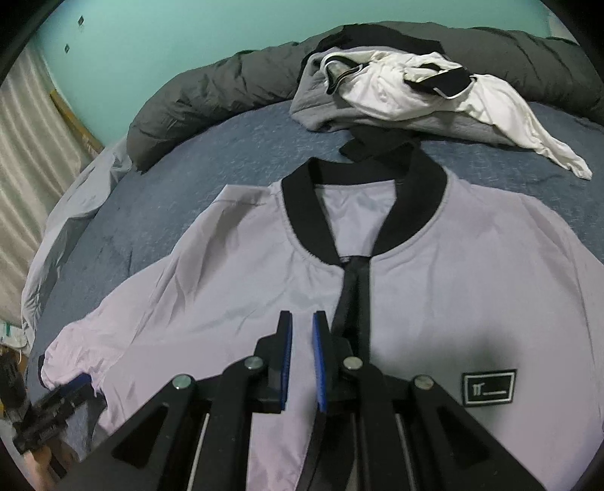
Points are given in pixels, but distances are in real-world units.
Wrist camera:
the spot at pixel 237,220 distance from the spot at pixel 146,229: 25.6cm
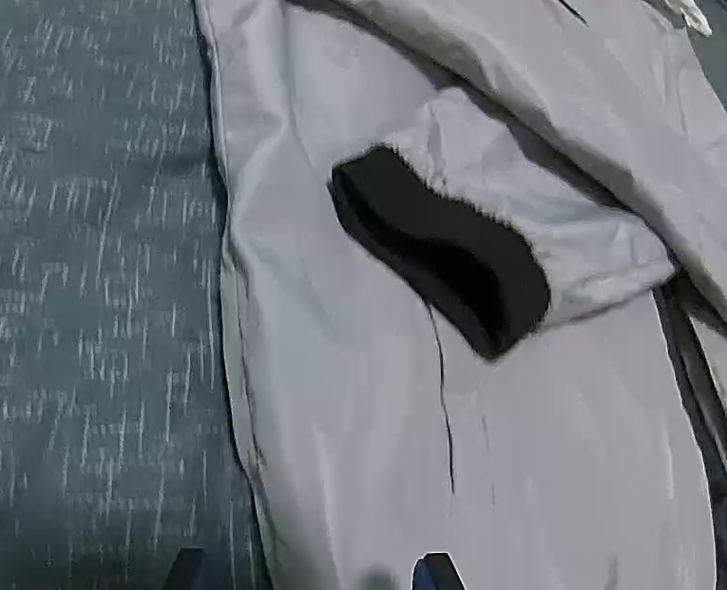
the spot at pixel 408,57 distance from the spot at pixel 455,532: 21.2cm
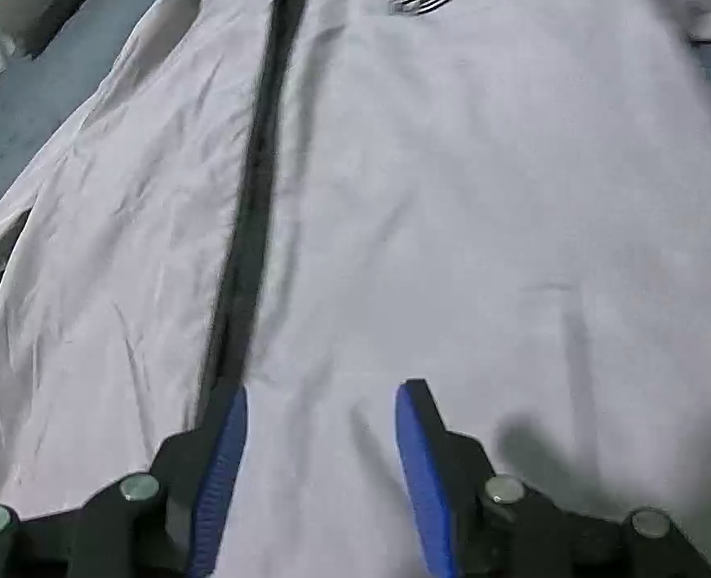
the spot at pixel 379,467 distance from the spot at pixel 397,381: 3.2cm
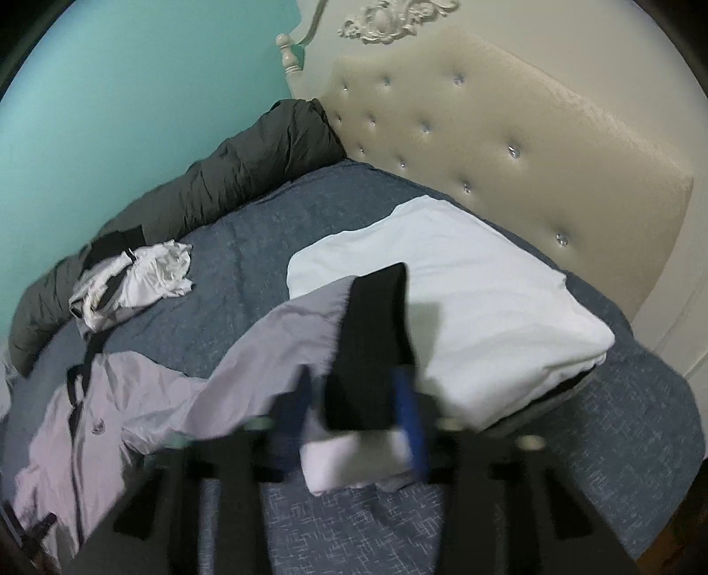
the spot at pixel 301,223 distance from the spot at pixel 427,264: 38.2cm
